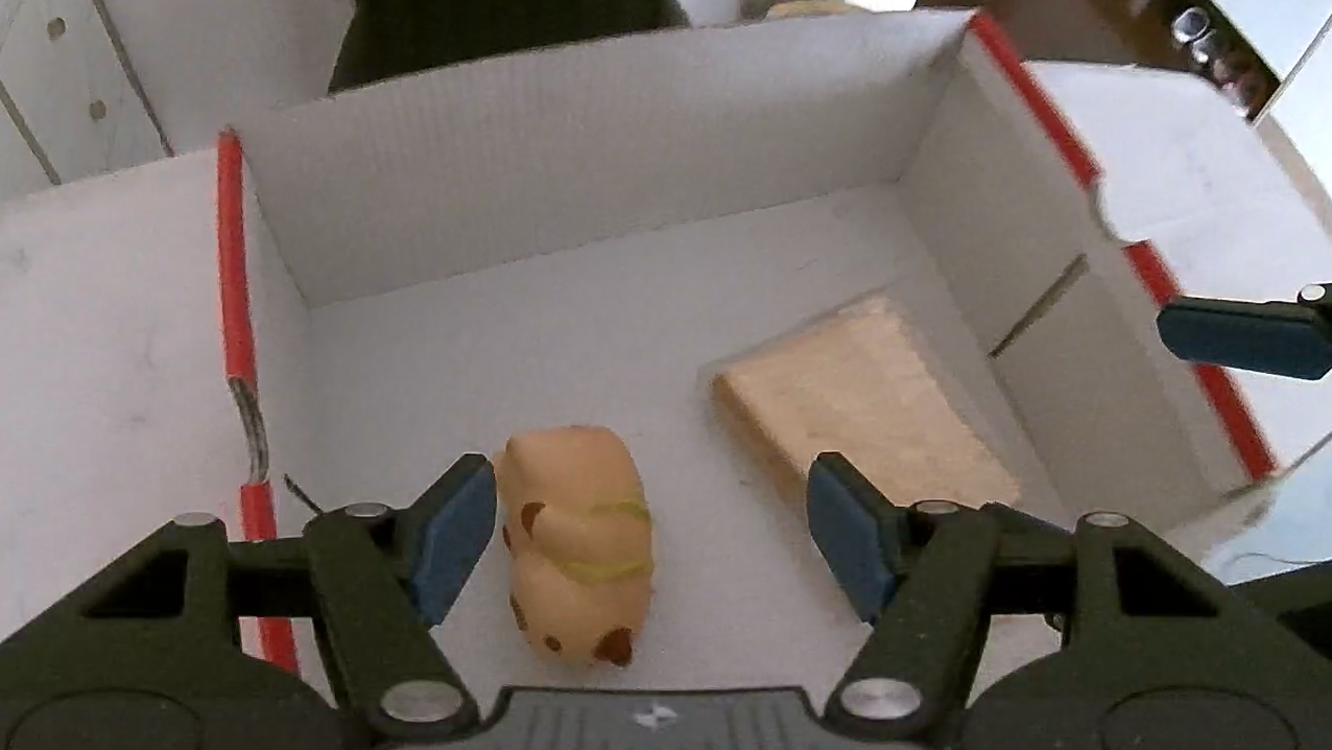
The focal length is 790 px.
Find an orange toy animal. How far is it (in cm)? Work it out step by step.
Location: (570, 490)
Edges: (513, 555), (651, 540)
Apparent size = sqrt((651 - 513)^2 + (555 - 540)^2) = 139 px
Physical size: about 4.2 cm
Distance from the camera = focal length * physical size / apparent size = 790 * 4.2 / 139 = 23.9 cm
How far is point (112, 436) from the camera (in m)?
0.257
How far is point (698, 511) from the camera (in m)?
0.271
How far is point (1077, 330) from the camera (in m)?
0.259
